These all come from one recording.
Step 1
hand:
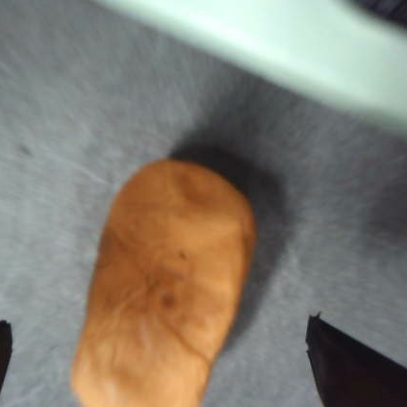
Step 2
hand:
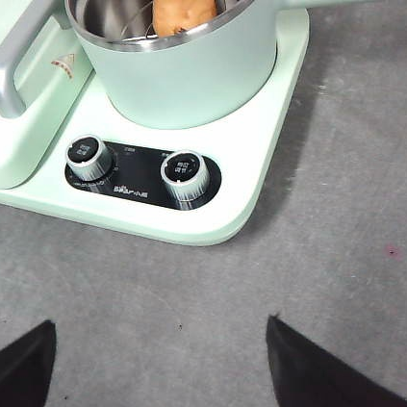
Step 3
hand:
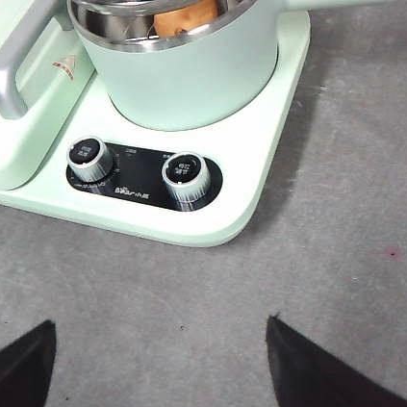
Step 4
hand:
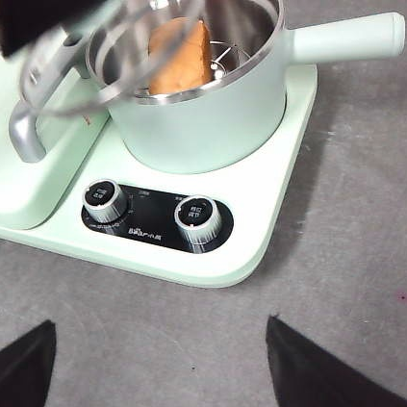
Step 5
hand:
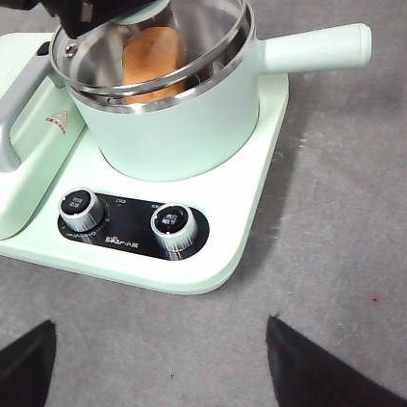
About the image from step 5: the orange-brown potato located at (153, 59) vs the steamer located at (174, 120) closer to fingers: the steamer
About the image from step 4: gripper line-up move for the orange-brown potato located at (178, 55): right by 1 in and up by 3 in
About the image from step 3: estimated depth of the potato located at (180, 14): 11 in
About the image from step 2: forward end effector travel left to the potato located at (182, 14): 10 in
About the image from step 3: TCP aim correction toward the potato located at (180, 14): right by 1 in and up by 4 in
